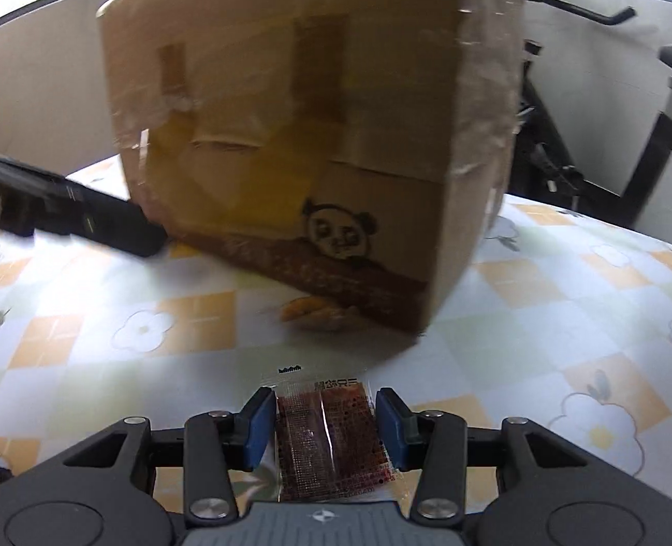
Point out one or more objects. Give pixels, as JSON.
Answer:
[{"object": "exercise bike", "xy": [654, 158]}]

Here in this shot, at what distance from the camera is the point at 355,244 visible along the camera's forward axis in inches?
7.86

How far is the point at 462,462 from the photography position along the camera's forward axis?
0.070 meters

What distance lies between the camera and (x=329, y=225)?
0.203m

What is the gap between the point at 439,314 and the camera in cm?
22.7

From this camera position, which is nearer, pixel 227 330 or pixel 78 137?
pixel 227 330

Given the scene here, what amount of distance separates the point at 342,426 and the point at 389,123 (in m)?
0.124

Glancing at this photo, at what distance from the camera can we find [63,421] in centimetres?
15.7

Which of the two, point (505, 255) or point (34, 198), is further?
point (505, 255)

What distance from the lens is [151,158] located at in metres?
0.182

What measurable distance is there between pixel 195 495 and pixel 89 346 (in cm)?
19.9

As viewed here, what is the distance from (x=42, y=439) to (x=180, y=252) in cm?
18.6

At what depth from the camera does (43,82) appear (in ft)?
2.882

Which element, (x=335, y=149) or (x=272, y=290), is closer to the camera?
(x=335, y=149)

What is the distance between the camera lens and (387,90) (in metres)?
0.148

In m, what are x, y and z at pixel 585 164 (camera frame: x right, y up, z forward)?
(0.819, 0.372, 1.048)

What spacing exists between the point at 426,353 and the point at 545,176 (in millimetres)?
727

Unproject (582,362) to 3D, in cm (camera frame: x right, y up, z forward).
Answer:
(14.3, -4.8, 18.6)
